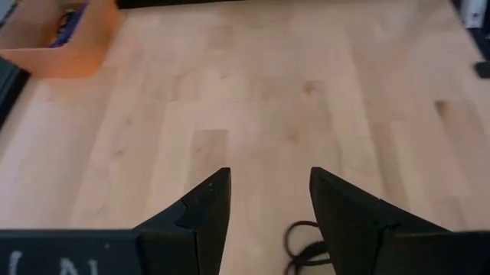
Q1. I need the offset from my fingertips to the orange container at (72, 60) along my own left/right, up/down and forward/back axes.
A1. left: 10.8 inches; up: 1.6 inches; forward: 11.4 inches

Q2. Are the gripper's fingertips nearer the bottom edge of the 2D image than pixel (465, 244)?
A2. no

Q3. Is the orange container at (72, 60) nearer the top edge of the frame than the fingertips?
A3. yes

